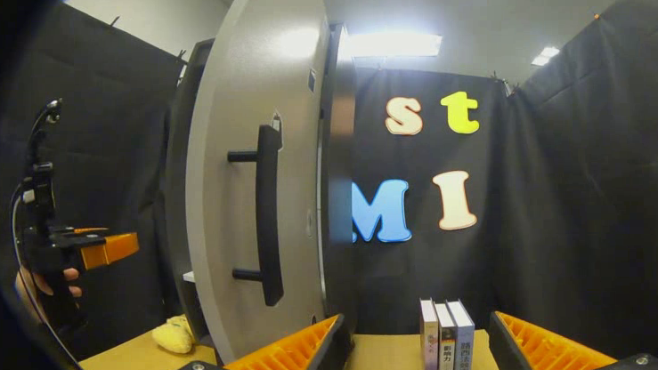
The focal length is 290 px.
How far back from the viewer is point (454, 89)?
132.1 cm

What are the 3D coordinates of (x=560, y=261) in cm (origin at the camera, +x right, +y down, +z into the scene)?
(75.9, 30.4, 69.7)

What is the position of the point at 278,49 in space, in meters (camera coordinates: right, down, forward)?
(-0.067, -0.165, 0.281)

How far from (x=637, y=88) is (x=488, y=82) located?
104.9 centimetres

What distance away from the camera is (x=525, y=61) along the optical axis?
8.156 feet

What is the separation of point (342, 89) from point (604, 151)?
28.84 inches

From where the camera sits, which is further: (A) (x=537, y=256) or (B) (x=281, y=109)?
(A) (x=537, y=256)

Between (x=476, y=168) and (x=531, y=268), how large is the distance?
57.3 cm

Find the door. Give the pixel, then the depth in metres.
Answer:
[238, 166], 0.222 metres

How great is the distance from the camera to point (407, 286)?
107.6cm

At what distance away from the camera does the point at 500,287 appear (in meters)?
0.948

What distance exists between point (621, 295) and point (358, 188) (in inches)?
42.74

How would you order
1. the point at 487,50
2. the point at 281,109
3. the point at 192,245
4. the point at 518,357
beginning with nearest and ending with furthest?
the point at 518,357 < the point at 192,245 < the point at 281,109 < the point at 487,50

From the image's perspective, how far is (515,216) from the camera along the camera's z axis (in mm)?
957

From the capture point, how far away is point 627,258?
389 mm

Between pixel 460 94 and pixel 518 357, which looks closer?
pixel 518 357

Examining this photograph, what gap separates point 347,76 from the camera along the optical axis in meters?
0.644

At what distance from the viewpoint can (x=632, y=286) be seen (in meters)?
0.347
